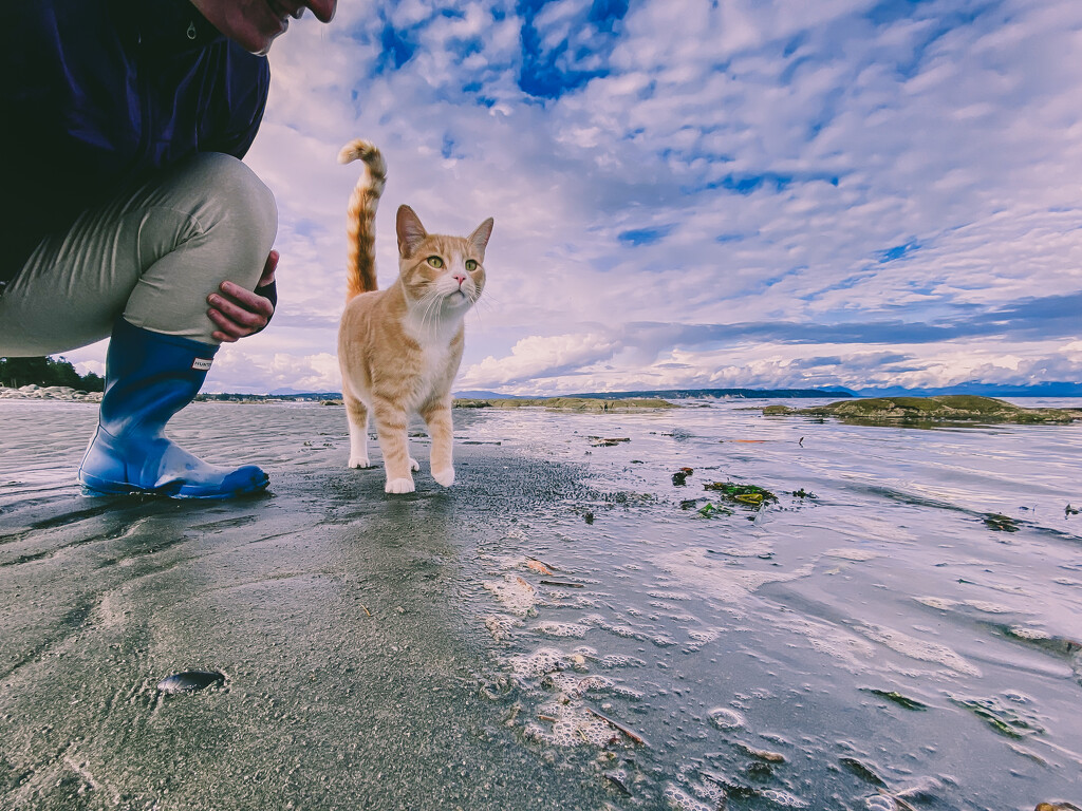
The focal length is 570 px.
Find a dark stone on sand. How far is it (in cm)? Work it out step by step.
Pixel: (190, 681)
Edge pixels: (159, 685), (224, 677)
Size in the image = √((224 − 159)² + (685 − 677)²) = 65 px
Actual size ≈ 4.4 cm
Depth = focal length × actual size ÷ size in the image = 570 × 4.4 ÷ 65 = 38.6 cm
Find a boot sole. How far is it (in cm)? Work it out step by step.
Pixel: (166, 489)
Edge pixels: (79, 483), (265, 489)
Size in the image = √((265 − 79)² + (489 − 483)²) = 186 px
Actual size ≈ 25.3 cm
Depth = focal length × actual size ÷ size in the image = 570 × 25.3 ÷ 186 = 77.5 cm
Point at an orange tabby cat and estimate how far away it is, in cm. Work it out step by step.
Pixel: (404, 327)
Edge pixels: (377, 149), (407, 490)
Size in the image = √((407 − 377)² + (490 − 149)²) = 342 px
Actual size ≈ 61.0 cm
Depth = focal length × actual size ÷ size in the image = 570 × 61.0 ÷ 342 = 101.7 cm
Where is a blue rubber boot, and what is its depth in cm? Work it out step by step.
Pixel: (146, 415)
Edge pixels: (120, 318), (176, 497)
Size in the image = √((176 − 120)² + (497 − 318)²) = 188 px
Actual size ≈ 25.6 cm
Depth = focal length × actual size ÷ size in the image = 570 × 25.6 ÷ 188 = 77.6 cm
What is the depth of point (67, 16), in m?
0.549
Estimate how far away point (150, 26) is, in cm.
59.7
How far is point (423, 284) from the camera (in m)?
1.003
